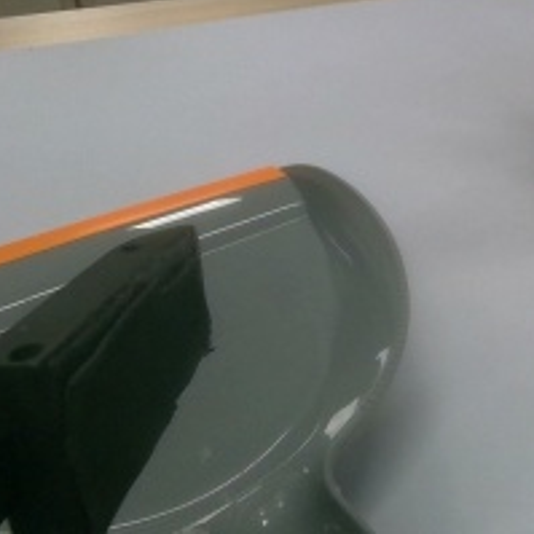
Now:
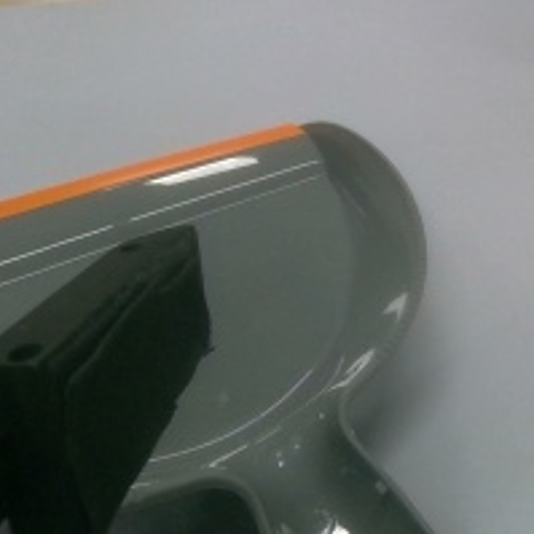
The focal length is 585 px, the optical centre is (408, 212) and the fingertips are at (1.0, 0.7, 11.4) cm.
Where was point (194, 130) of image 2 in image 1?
[177, 173]
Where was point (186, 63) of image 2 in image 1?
[167, 106]
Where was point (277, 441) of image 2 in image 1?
[260, 499]
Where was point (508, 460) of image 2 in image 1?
[496, 505]
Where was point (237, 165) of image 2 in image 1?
[221, 206]
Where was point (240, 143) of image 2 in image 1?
[223, 186]
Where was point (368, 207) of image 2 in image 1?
[350, 249]
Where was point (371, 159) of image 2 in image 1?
[350, 200]
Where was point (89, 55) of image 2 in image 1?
[69, 100]
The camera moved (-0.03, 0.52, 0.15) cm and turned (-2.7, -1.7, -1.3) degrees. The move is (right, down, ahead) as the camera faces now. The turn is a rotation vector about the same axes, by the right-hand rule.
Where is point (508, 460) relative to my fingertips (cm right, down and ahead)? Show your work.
Match in image 1: (496, 505)
Lens distortion: small
With the camera's turn undone = (496, 505) rotated by (2.7, 1.7, 1.3) degrees = (505, 475)
Shift in y = 475 − 460 = 15 px
Pixels from centre = 475 − 212 = 263 px
Depth = (focal length × move down − pixels from centre × move ahead) ÷ shift = (585 × 0.52 − 263 × 0.15) ÷ 15 = (304.2 − 39.45) ÷ 15 = 264.75 ÷ 15 = 17.6 cm
Right of the camera = (x − centre x) × depth ÷ focal length = (508 − 408) × 17.6 ÷ 585 = 3.0 cm
Down from the camera = (y − centre y) × depth ÷ focal length = (460 − 212) × 17.6 ÷ 585 = 7.5 cm
From the fingertips = (right, down, depth) − fingertips = (3.0, 7.5, 17.6) − (1.0, 0.7, 11.4) = (2.0, 6.8, 6.2) cm
Would the fingertips close on that exact spot? no
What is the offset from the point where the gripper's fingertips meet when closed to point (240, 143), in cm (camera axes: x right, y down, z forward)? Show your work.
Match in image 1: (223, 186)
Lens distortion: small
With the camera's turn undone = (223, 186) rotated by (2.7, 1.7, 1.3) degrees = (242, 155)
Shift in y = 155 − 143 = 12 px
Pixels from centre = 155 − 212 = -57 px
Depth = (focal length × move down − pixels from centre × move ahead) ÷ shift = (585 × 0.52 − (-57) × 0.15) ÷ 12 = (304.2 − (-8.55)) ÷ 12 = 312.75 ÷ 12 = 26.1 cm
Right of the camera = (x − centre x) × depth ÷ focal length = (240 − 408) × 26.1 ÷ 585 = -7.5 cm
Down from the camera = (y − centre y) × depth ÷ focal length = (143 − 212) × 26.1 ÷ 585 = -3.1 cm
From the fingertips = (right, down, depth) − fingertips = (-7.5, -3.1, 26.1) − (1.0, 0.7, 11.4) = (-8.5, -3.8, 14.7) cm
Would the fingertips close on that exact spot? no
